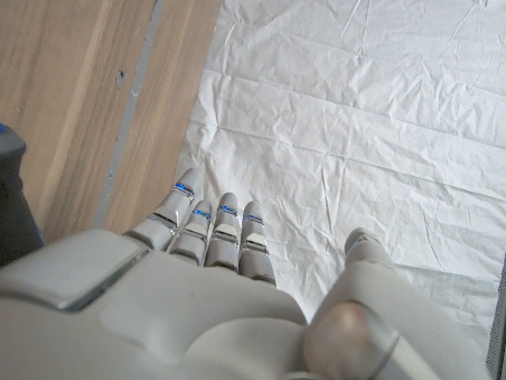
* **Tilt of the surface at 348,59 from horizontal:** 89°
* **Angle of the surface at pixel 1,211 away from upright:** 56°
